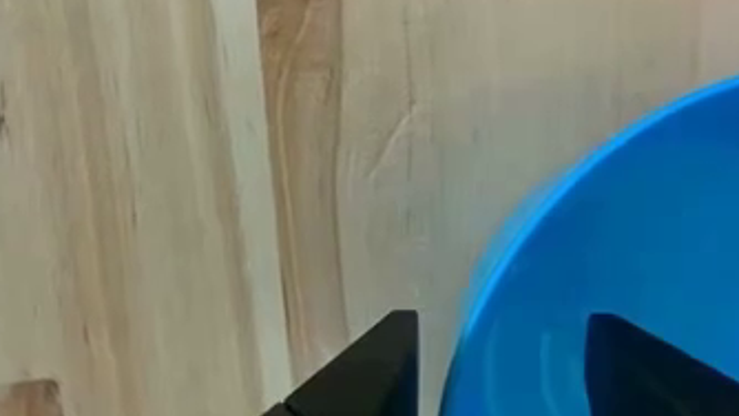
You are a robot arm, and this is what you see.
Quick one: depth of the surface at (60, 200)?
It's roughly 141 millimetres from the lens.

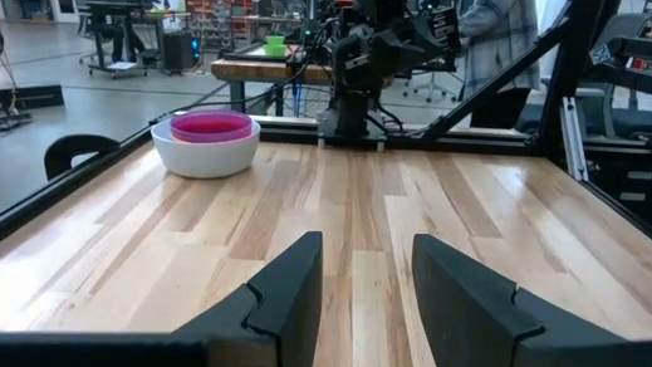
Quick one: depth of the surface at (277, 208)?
It's roughly 518 millimetres from the lens.

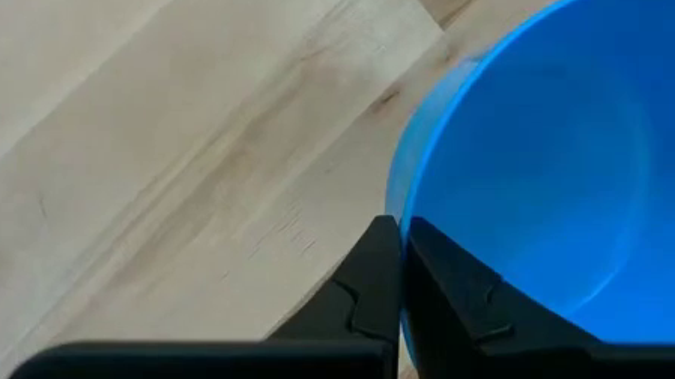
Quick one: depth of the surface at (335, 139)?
It's roughly 229 millimetres from the lens.

